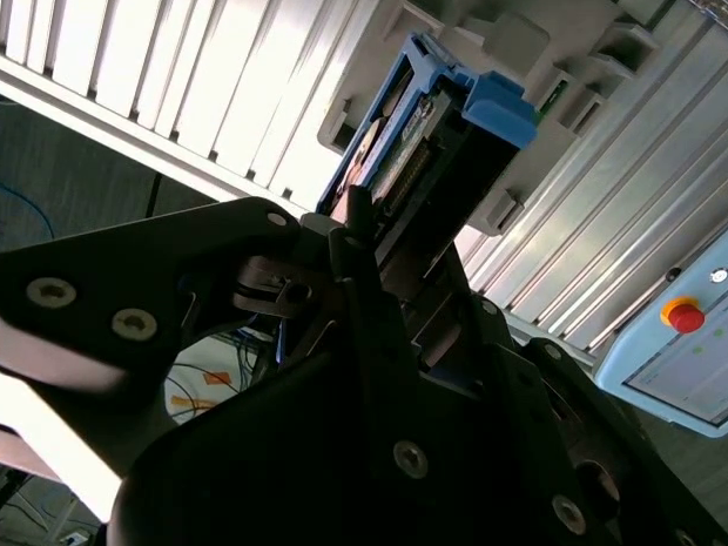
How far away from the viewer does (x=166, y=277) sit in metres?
0.081

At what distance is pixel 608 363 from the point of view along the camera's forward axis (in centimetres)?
51.4

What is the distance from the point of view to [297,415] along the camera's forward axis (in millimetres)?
74

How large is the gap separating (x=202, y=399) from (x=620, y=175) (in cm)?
150.0

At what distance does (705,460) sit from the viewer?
1999 millimetres

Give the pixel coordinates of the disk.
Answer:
(402,167)

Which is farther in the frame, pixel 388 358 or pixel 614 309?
pixel 614 309

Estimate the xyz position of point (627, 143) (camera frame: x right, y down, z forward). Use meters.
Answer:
(0.244, -0.119, 0.427)

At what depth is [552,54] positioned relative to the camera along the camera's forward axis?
1.256ft

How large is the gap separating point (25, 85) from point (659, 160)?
23.46 inches

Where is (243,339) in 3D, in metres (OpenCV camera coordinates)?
(-0.372, 0.206, 1.432)

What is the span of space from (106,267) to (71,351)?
0.019 m

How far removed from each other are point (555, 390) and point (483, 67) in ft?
1.148

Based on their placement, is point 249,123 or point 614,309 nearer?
point 249,123

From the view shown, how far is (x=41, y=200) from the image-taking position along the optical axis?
136.3cm

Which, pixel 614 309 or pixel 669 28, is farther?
pixel 614 309

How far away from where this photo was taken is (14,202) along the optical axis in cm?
136.9

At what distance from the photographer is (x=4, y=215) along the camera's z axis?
139.2 centimetres
